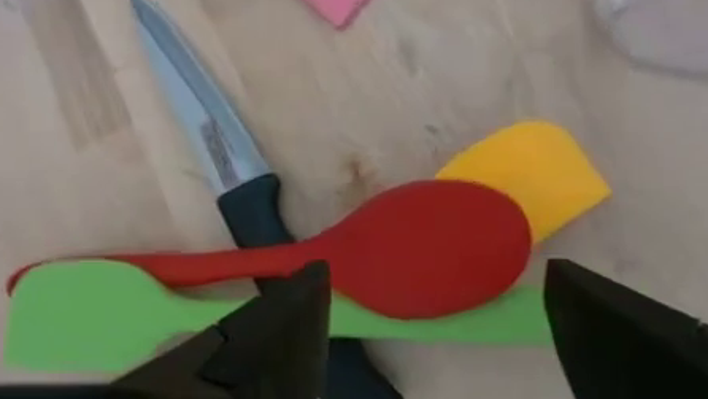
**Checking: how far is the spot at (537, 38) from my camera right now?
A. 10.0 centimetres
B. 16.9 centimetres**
B. 16.9 centimetres

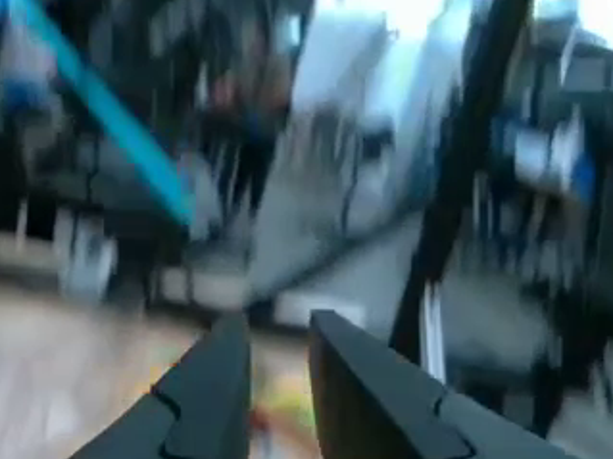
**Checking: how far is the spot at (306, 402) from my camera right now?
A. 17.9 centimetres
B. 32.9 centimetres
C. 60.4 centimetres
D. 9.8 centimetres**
C. 60.4 centimetres

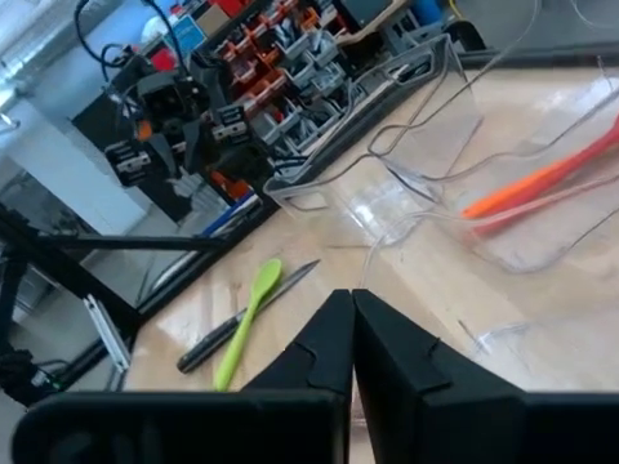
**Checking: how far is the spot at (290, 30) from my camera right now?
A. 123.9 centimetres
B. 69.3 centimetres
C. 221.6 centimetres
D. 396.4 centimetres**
C. 221.6 centimetres

